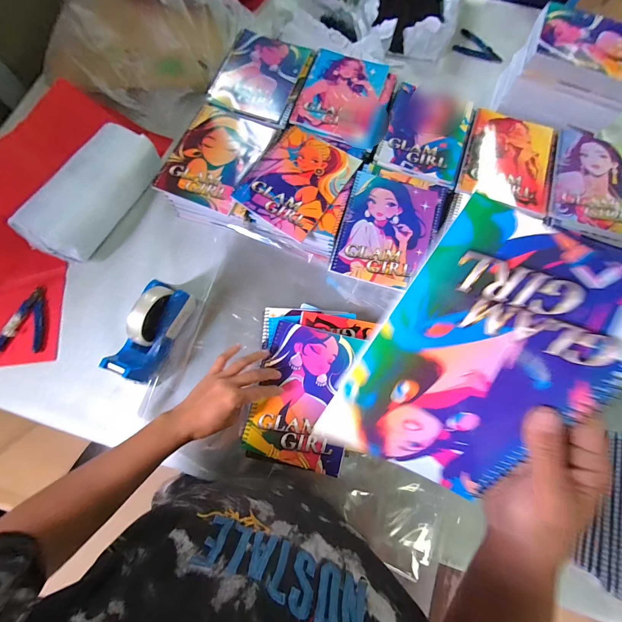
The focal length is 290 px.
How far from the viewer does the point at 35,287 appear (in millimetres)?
522

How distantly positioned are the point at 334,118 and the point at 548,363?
0.559 m

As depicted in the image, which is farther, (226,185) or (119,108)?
(119,108)

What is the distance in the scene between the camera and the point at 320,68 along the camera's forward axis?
59.0 cm

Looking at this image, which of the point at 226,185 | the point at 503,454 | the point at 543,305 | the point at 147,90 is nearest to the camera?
the point at 543,305

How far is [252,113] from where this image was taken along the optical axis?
1.854 feet

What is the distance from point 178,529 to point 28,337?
1.582ft

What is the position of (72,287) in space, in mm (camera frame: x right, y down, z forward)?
(-426, -41, 527)

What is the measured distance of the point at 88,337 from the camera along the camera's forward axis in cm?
49.4

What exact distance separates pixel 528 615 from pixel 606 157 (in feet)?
2.331

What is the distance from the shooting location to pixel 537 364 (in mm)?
188

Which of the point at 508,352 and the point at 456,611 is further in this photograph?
the point at 456,611

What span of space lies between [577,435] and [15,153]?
0.902m

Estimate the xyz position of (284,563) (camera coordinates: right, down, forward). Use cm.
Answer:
(-2.0, 19.2, 22.4)

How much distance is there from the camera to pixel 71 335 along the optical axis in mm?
502

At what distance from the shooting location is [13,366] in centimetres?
48.4

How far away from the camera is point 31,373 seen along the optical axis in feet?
1.583

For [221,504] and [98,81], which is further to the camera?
[98,81]

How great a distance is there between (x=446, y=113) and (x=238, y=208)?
0.442 metres

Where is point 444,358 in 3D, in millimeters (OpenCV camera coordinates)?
(88, 31, 194)

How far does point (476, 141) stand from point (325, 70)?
328 mm

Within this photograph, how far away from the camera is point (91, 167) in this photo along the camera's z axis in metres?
0.494

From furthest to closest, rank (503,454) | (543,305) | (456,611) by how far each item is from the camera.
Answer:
(456,611), (503,454), (543,305)
